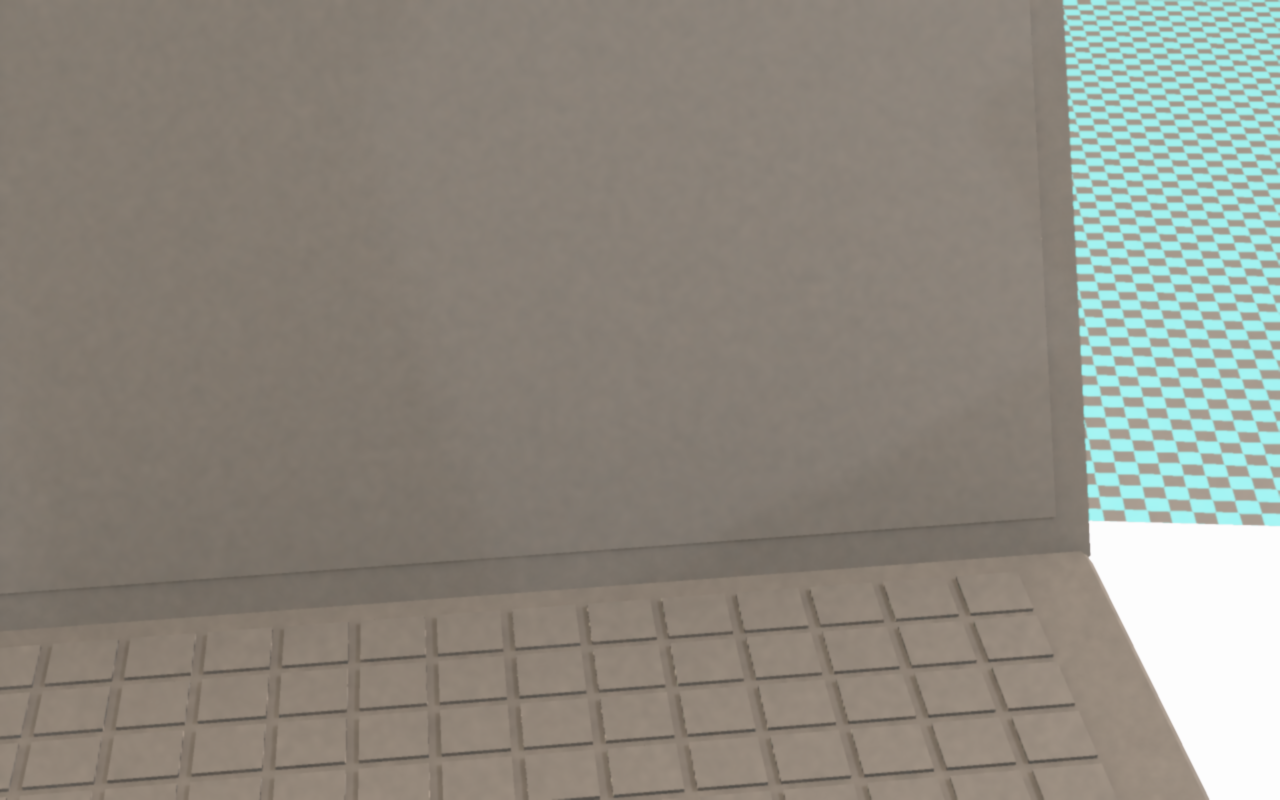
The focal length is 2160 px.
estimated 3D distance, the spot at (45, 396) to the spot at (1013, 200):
251 millimetres
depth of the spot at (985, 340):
559 millimetres
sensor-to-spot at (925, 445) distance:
559 millimetres
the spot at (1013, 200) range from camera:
557 millimetres
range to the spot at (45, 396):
540 millimetres
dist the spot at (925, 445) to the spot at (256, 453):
171 millimetres
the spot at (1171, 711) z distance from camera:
526 millimetres
